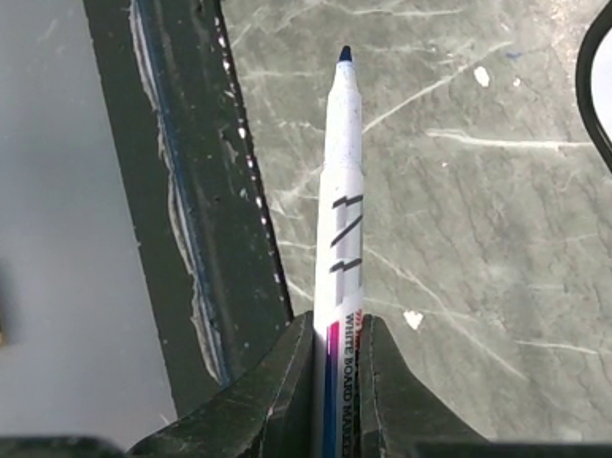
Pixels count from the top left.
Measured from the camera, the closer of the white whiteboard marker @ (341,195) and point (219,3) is the white whiteboard marker @ (341,195).
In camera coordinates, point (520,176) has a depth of twenty-three centimetres.
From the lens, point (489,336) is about twenty-five centimetres away.
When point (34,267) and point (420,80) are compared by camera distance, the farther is point (34,267).
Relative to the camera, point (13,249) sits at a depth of fifty-four centimetres.
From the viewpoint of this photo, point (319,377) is twelve centimetres away.
